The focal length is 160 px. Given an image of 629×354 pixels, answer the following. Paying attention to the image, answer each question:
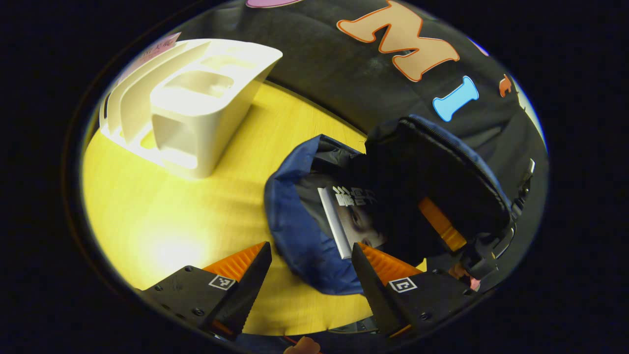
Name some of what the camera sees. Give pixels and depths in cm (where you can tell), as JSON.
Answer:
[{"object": "book", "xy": [351, 221]}, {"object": "schoolbag", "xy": [314, 246], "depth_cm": 23.5}]

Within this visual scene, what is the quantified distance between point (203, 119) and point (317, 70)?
1.420ft

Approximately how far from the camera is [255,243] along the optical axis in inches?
8.39

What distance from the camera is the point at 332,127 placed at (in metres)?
0.54

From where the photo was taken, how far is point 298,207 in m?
0.26

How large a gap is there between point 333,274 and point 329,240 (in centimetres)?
7.0

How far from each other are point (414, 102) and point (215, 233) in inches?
27.83

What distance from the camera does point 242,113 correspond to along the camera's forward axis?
0.853 feet

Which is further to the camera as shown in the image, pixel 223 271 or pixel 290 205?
pixel 290 205

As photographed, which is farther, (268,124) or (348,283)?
(268,124)

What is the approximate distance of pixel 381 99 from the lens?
1.486ft

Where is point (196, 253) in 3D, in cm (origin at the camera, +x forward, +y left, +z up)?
(15.3, 16.8, -12.1)

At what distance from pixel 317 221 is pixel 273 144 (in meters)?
0.21

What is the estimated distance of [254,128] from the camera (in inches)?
12.87

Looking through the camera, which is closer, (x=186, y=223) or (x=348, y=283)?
(x=186, y=223)

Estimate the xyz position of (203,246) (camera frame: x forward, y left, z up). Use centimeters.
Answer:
(16.5, 16.0, -11.0)

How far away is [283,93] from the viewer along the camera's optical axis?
1.609 feet

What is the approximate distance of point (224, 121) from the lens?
158mm
